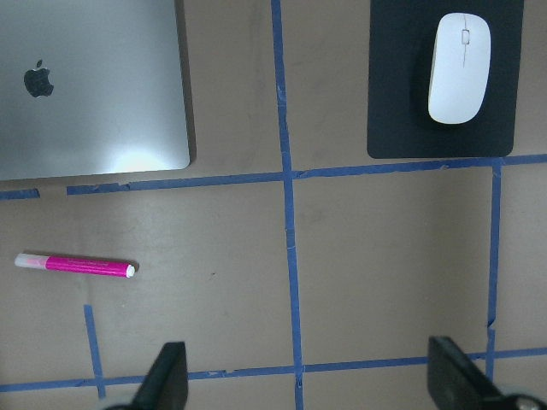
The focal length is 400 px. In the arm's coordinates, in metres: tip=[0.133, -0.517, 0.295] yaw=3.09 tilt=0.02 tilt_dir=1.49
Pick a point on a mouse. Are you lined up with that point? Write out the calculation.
Mouse: at (460, 64)
Where the gripper would land: (286, 226)
Gap right in the picture ≈ 0.180 m
Gap up in the picture ≈ 0.174 m
Picture right, in the arm's axes = (cos(yaw), sin(yaw)) = (cos(3.09), sin(3.09)) = (-0.999, 0.052)
Picture up, in the arm's axes = (-sin(yaw), cos(yaw)) = (-0.052, -0.999)
Move = gap right × picture right + gap up × picture up = 0.180 × (-0.999, 0.052) + 0.174 × (-0.052, -0.999) = (-0.189, -0.164) m
Goal = tip + move = (0.133, -0.517) + (-0.189, -0.164) = (-0.056, -0.681) m
Distance to move = √((-0.189)² + (-0.164)²) = 0.250 m
Lined up (within 0.02 m)? 0.250 ≥ 0.02, so no
